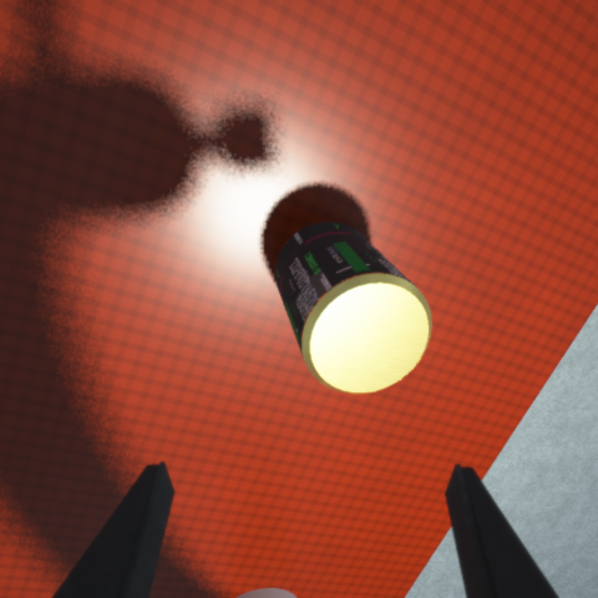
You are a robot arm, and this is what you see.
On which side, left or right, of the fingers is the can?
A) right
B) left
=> A
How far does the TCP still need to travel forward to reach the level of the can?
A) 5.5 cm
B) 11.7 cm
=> B
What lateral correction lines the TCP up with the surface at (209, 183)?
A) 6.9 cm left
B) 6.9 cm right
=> A
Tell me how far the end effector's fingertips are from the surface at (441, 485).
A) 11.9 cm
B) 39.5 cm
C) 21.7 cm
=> B
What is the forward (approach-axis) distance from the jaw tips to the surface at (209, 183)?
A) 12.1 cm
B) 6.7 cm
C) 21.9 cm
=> C
